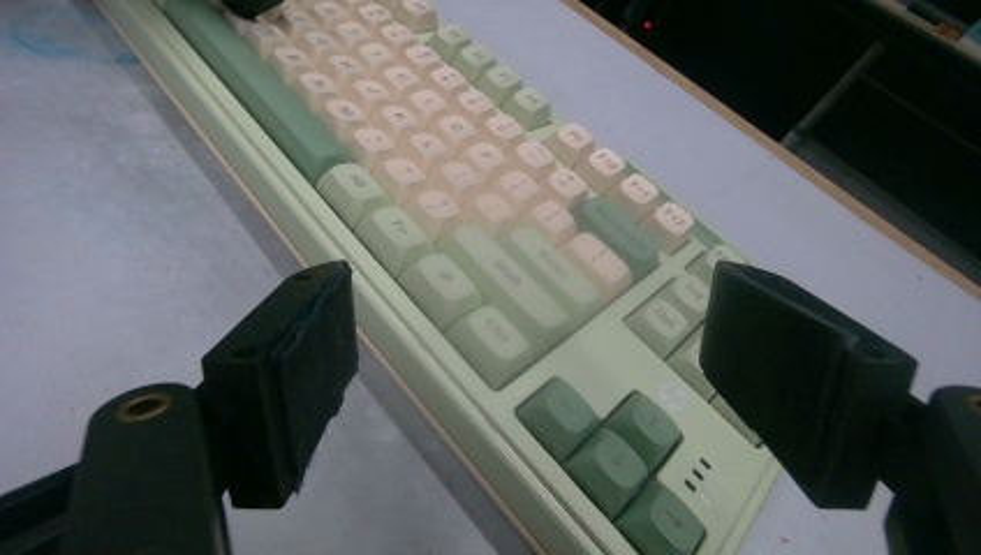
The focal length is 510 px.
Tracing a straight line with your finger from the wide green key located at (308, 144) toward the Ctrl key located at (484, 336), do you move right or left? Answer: right
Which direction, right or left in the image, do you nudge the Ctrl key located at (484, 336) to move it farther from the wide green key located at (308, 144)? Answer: right
